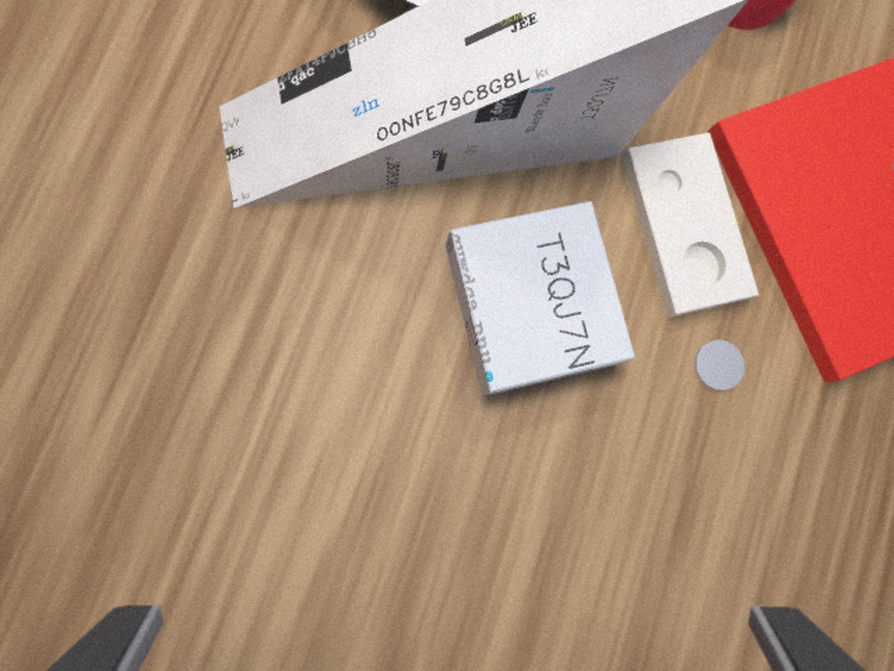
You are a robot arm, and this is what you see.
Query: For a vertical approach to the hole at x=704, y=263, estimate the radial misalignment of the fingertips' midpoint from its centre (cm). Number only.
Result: 15.9
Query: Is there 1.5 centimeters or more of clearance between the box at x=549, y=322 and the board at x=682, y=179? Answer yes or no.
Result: yes
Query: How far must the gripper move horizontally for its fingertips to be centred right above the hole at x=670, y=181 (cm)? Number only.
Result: 17.6
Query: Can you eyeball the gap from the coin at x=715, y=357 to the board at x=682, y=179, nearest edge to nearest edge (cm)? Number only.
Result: 1.4
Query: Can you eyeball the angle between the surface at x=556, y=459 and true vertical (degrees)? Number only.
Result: 90
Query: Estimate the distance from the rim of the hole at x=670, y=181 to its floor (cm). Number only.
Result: 0.3
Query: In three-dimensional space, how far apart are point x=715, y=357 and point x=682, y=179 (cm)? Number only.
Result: 7.6
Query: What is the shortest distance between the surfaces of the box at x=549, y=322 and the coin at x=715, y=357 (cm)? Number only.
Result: 3.3
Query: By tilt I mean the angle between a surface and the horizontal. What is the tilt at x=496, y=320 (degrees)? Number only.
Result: 0
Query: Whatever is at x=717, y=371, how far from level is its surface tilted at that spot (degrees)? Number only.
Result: 0
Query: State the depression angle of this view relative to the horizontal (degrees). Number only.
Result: 79
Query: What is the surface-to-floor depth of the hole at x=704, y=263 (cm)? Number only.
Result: 0.6
